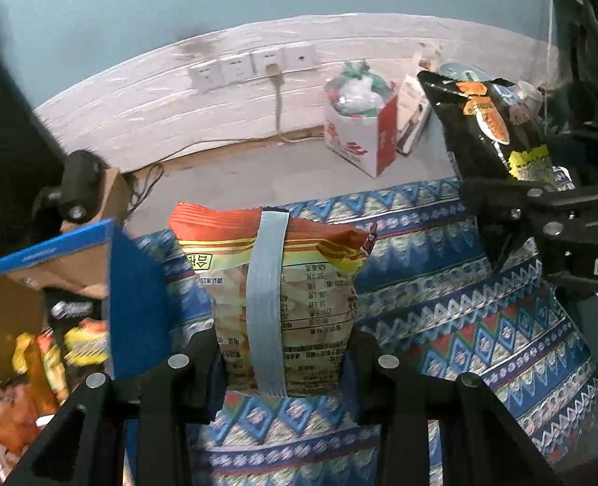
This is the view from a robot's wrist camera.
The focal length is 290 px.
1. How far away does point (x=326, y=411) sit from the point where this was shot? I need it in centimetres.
about 22.6 centimetres
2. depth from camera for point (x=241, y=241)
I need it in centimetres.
about 9.3 centimetres
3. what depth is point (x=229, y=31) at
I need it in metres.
about 0.534 metres
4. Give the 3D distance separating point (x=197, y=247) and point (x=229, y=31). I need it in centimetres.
about 68.8 centimetres
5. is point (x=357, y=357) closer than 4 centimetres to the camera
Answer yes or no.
no
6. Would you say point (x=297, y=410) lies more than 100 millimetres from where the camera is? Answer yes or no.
yes
